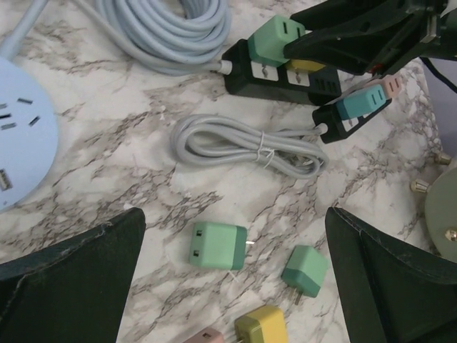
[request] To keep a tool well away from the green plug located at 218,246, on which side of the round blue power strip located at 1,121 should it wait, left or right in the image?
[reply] left
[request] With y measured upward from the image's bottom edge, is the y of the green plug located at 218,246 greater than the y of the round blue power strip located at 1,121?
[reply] no
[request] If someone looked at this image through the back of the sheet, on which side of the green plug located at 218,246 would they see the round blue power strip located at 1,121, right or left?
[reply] right
